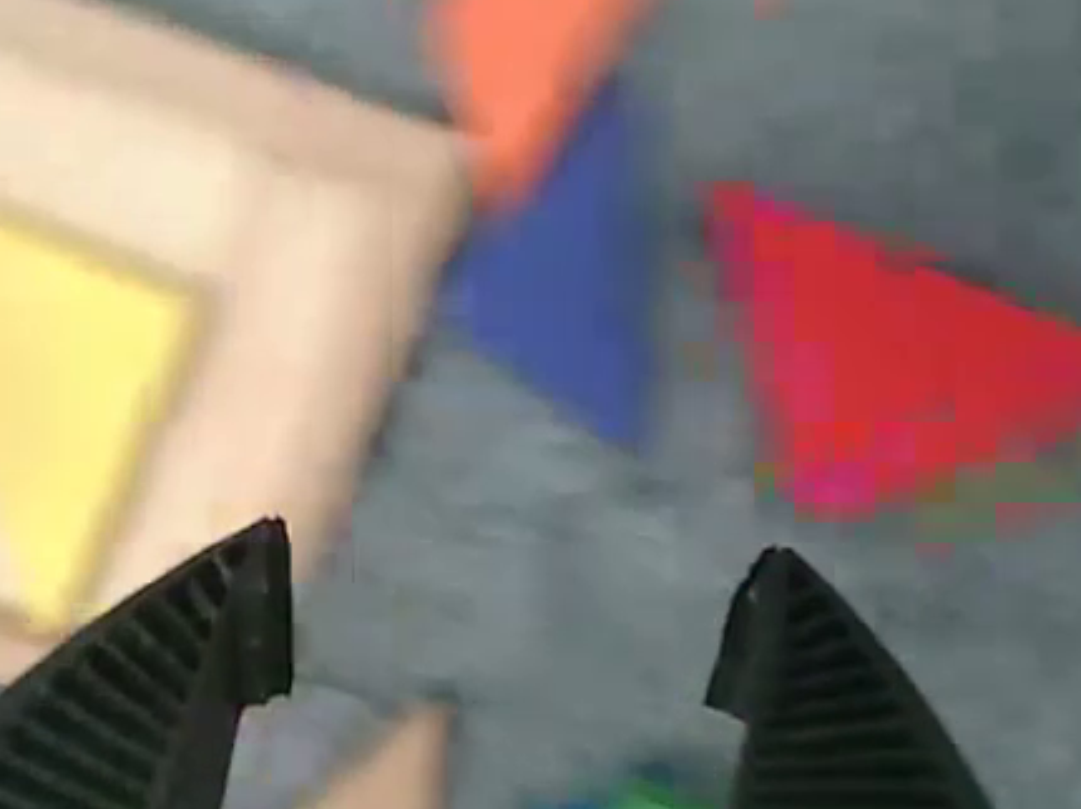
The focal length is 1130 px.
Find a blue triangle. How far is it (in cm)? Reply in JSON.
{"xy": [564, 270], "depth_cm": 19.5}
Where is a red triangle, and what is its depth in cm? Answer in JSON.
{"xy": [896, 370], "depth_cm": 20.2}
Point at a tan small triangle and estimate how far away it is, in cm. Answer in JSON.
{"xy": [363, 795], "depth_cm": 22.5}
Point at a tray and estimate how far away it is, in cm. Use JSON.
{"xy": [353, 260], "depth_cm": 20.1}
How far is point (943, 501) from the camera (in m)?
0.216
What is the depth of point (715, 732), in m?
0.231
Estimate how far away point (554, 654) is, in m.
0.225
